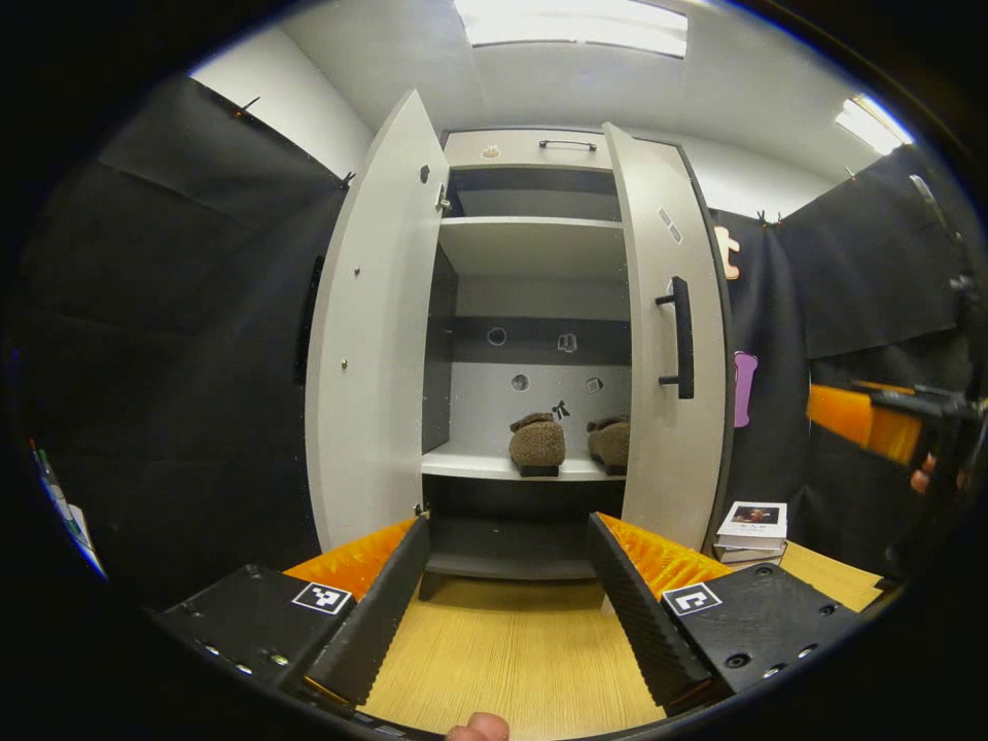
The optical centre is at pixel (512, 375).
[request] How many mm is the black handle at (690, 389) from the camera along each axis? The axes are x right, y down, z forward; give signed x, y, z.
[reply] (201, 19, 333)
[request] Relative to the camera, what is the 3D location of the brown fuzzy slipper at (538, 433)? Give three values in mm along the axes x right, y down, z forward.
[reply] (35, 90, 430)
